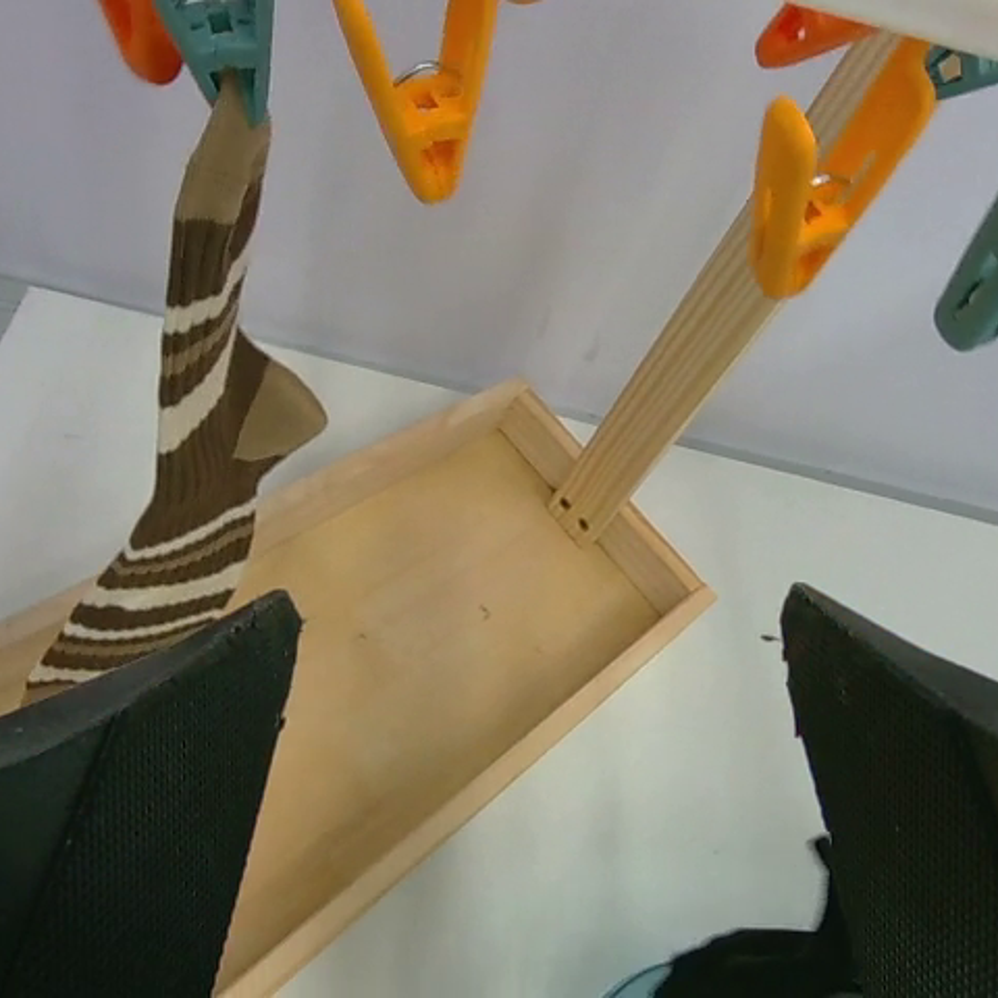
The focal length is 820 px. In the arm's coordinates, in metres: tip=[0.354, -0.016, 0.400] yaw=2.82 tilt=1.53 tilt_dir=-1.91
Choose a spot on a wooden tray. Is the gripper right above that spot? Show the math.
Wooden tray: pixel (470, 626)
Spot straight below the gripper: (313, 920)
Error right in the image ~ 0.082 m
Error up in the image ~ 0.199 m
Image right, in the arm's axes = (cos(yaw), sin(yaw)) = (cos(2.82), sin(2.82)) = (-0.949, 0.316)
Image up, in the arm's axes = (-sin(yaw), cos(yaw)) = (-0.316, -0.949)
Move = error right * image right + error up * image up = 0.082 * (-0.949, 0.316) + 0.199 * (-0.316, -0.949) = (-0.141, -0.163) m
Goal = tip + move = (0.354, -0.016) + (-0.141, -0.163) = (0.213, -0.179) m
Distance to move = sqrt((-0.141)**2 + (-0.163)**2) = 0.216 m
Lined up (within 0.02 m)? 0.216 >= 0.02, so no
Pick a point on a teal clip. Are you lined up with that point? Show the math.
Teal clip: pixel (221, 38)
Spot straight below the gripper: (313, 920)
Error right in the image ~ -0.080 m
Error up in the image ~ 0.107 m
Image right, in the arm's axes = (cos(yaw), sin(yaw)) = (cos(2.82), sin(2.82)) = (-0.949, 0.316)
Image up, in the arm's axes = (-sin(yaw), cos(yaw)) = (-0.316, -0.949)
Move = error right * image right + error up * image up = -0.080 * (-0.949, 0.316) + 0.107 * (-0.316, -0.949) = (0.042, -0.127) m
Goal = tip + move = (0.354, -0.016) + (0.042, -0.127) = (0.396, -0.143) m
Distance to move = sqrt(0.042**2 + (-0.127)**2) = 0.134 m
Lined up (within 0.02 m)? 0.134 >= 0.02, so no
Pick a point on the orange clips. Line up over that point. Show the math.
Orange clips: pixel (416, 94)
Spot straight below the gripper: (313, 920)
Error right in the image ~ -0.039 m, after correcting for the viewing angle (in raw pixels, the point is right of the landing spot)
Error up in the image ~ 0.095 m
Image right, in the arm's axes = (cos(yaw), sin(yaw)) = (cos(2.82), sin(2.82)) = (-0.949, 0.316)
Image up, in the arm's axes = (-sin(yaw), cos(yaw)) = (-0.316, -0.949)
Move = error right * image right + error up * image up = -0.039 * (-0.949, 0.316) + 0.095 * (-0.316, -0.949) = (0.007, -0.102) m
Goal = tip + move = (0.354, -0.016) + (0.007, -0.102) = (0.361, -0.118) m
Distance to move = sqrt(0.007**2 + (-0.102)**2) = 0.102 m
Lined up already (within 0.02 m)? 0.102 >= 0.02, so no
